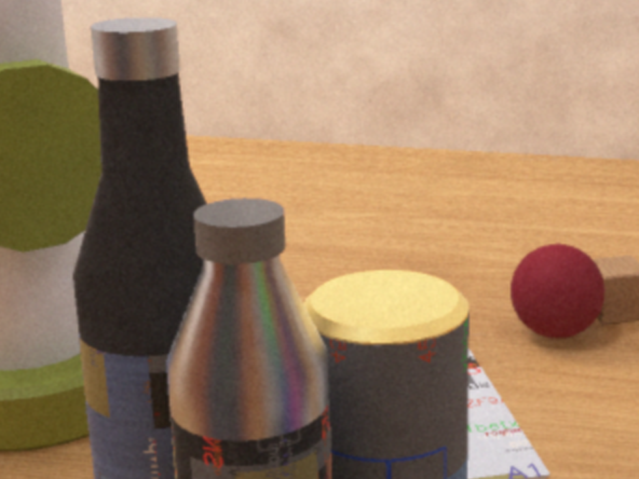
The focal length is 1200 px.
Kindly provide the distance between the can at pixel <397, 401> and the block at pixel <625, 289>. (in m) It's about 0.315 m.
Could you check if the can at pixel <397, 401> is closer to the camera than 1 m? Yep.
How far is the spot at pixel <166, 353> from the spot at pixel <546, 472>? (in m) Around 0.206 m, point to point.
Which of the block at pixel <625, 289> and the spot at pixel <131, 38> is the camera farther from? Probably the block at pixel <625, 289>.
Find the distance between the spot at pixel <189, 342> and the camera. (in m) I'd estimate 0.409 m.
